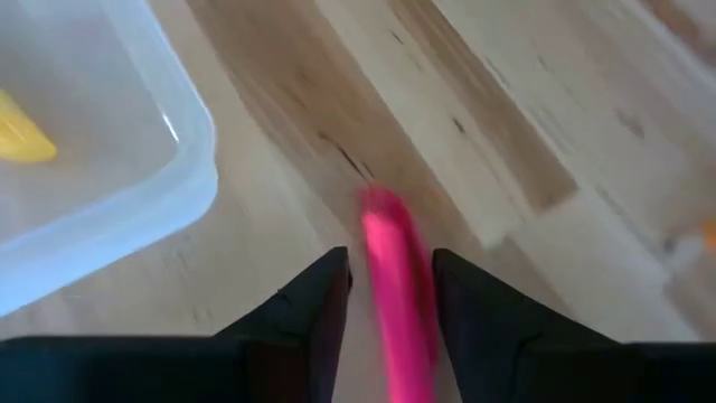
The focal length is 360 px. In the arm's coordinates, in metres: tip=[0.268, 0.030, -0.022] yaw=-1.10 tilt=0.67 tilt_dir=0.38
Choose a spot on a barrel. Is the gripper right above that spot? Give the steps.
Barrel: at (385, 252)
Where the gripper would land: (393, 268)
Offset right in the picture ~ -0.004 m
Offset up in the picture ~ 0.002 m
Picture right, in the arm's axes = (cos(yaw), sin(yaw)) = (cos(-1.10), sin(-1.10)) = (0.454, -0.891)
Picture up, in the arm's axes = (-sin(yaw), cos(yaw)) = (0.891, 0.454)
Move = offset right * picture right + offset up * picture up = -0.004 * (0.454, -0.891) + 0.002 * (0.891, 0.454) = (0.000, 0.004) m
Target = tip + move = (0.268, 0.030) + (0.000, 0.004) = (0.268, 0.034) m
Distance to move = sqrt(0.000**2 + 0.004**2) = 0.004 m
Lined up (within 0.02 m)? 0.004 < 0.02, so yes
